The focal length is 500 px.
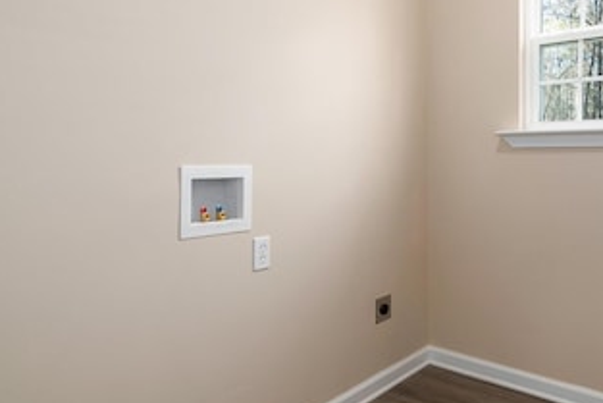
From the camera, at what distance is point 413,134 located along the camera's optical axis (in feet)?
8.63

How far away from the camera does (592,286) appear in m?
2.11

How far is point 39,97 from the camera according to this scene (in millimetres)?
1473

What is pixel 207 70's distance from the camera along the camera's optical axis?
1.78 metres

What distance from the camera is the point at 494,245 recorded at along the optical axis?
2.45m

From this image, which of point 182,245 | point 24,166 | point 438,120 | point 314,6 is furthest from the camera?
point 438,120

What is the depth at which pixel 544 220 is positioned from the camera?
7.35 ft

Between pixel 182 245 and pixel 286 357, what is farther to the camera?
pixel 286 357

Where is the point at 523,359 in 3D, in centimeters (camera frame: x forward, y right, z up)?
(239, 111, -78)

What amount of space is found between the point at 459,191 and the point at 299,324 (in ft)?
3.56

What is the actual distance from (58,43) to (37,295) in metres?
0.68

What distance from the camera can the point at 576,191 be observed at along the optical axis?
2.11 meters

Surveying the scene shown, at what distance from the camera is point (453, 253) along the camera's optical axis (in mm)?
2639

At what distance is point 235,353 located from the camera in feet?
6.43

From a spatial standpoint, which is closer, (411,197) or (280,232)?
(280,232)

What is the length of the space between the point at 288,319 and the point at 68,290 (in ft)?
2.78

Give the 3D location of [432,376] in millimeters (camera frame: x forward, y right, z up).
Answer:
(2642, 712, -915)

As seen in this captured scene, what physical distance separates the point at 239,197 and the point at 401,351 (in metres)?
1.32

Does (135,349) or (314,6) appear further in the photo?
(314,6)

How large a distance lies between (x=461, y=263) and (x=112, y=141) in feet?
5.90

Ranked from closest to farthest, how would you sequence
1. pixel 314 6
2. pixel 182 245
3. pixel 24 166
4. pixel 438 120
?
pixel 24 166, pixel 182 245, pixel 314 6, pixel 438 120

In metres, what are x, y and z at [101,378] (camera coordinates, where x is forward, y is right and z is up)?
(1.65, -0.56, -0.51)

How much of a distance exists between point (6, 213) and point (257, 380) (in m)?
1.05
